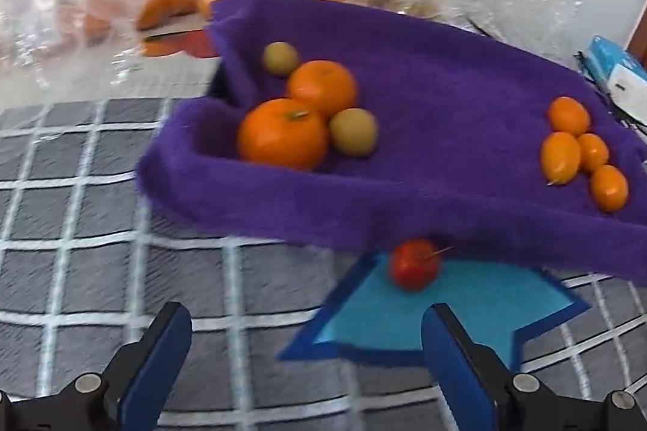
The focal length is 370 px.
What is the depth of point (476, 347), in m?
0.082
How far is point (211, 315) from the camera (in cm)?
14.4
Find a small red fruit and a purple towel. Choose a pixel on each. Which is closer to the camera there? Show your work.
Small red fruit: pixel (414, 261), depth ≈ 15.4 cm
Purple towel: pixel (458, 102), depth ≈ 25.9 cm
Comparison: 15.4 < 25.9
Answer: small red fruit
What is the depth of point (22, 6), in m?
0.197
